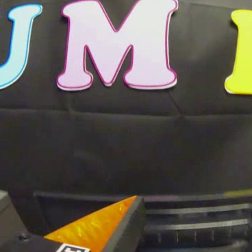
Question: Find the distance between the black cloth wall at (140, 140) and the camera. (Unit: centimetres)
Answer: about 66.3 cm

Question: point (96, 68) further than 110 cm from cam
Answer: nope

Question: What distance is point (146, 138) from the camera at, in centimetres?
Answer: about 66.0 cm

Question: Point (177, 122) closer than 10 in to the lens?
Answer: nope

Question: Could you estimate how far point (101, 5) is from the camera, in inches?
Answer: about 23.5 in

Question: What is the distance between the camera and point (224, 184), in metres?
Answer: about 0.667 m

